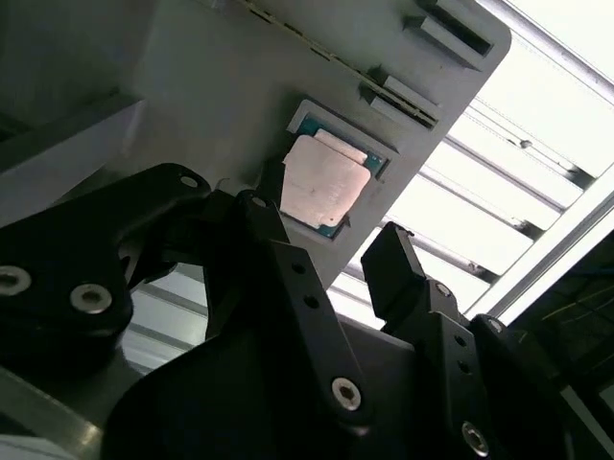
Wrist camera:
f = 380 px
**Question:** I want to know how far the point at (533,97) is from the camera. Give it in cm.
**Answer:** Depth: 19.5 centimeters.

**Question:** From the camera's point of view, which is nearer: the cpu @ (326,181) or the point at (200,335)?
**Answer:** The cpu @ (326,181), I think.

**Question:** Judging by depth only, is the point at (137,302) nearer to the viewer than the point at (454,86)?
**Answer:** No.

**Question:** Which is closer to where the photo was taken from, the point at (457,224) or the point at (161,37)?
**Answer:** The point at (161,37) is closer to the camera.

